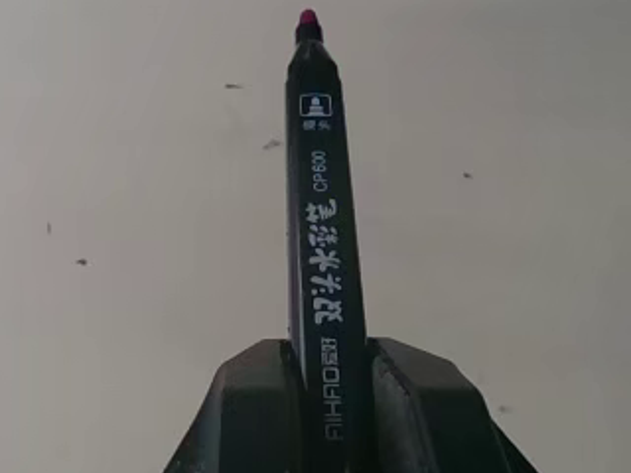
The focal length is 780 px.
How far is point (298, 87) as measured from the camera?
11.6cm

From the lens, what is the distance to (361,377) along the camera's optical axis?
0.283 feet

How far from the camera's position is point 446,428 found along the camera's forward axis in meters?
0.070

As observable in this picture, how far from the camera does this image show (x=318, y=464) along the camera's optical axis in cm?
8.0

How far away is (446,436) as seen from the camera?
0.069 metres

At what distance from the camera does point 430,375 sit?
0.257ft

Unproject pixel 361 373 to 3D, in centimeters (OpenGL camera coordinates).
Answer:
(0.5, -1.5, -8.7)

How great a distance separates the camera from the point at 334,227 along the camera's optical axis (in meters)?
0.100

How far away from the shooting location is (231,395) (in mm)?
75

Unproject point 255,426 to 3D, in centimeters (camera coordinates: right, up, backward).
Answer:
(-0.6, -1.8, -7.1)

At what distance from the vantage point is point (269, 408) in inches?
2.88
